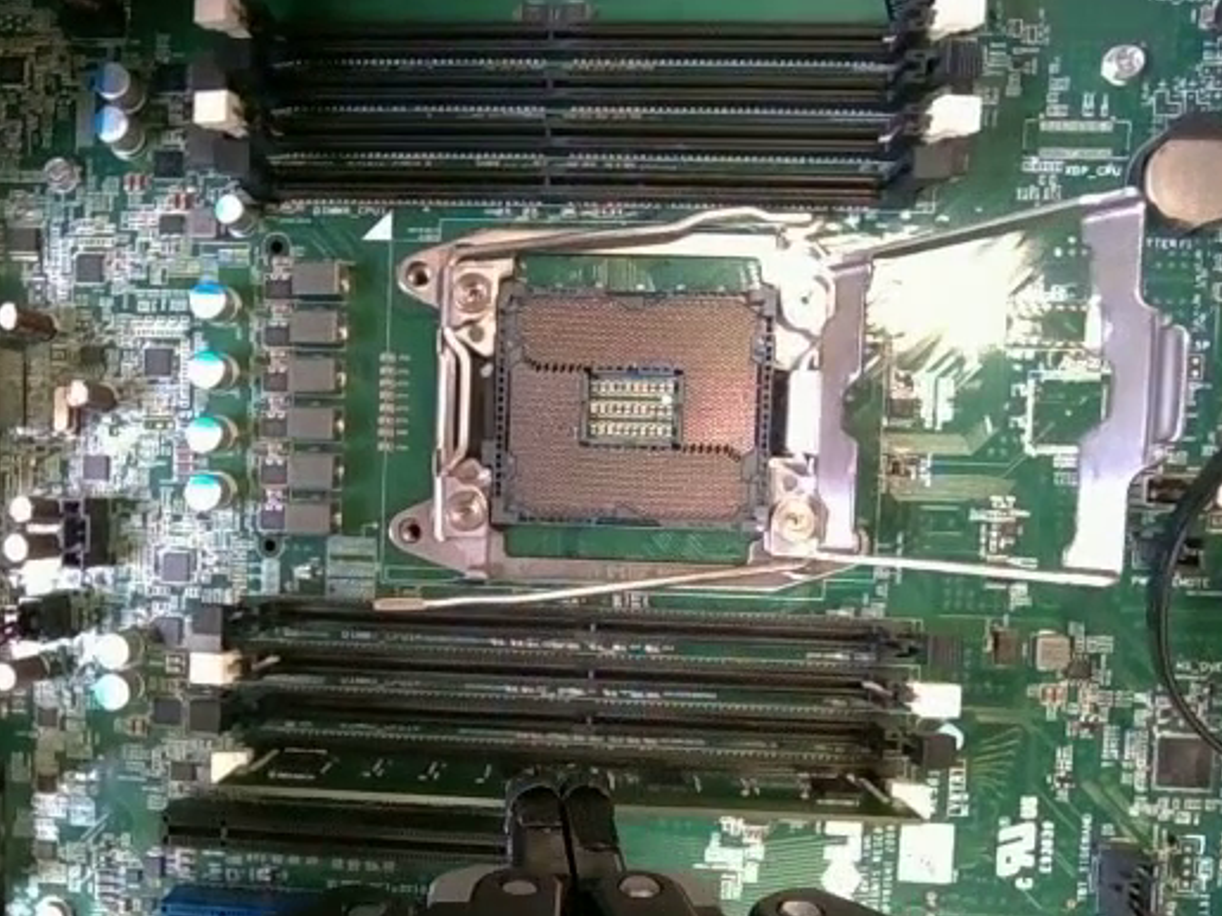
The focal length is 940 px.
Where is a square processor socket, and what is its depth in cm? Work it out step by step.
Position in the image: (632, 395)
Endpoints: (496, 404), (764, 414)
Apparent span = sqrt((764 - 496)**2 + (414 - 404)**2) = 268 px
Physical span ~ 5.7 cm
Distance from the camera = focal length * physical span / apparent span = 940 * 5.7 / 268 = 20.0 cm
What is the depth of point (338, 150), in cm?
20.2
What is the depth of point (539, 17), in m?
0.20
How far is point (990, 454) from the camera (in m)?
0.20
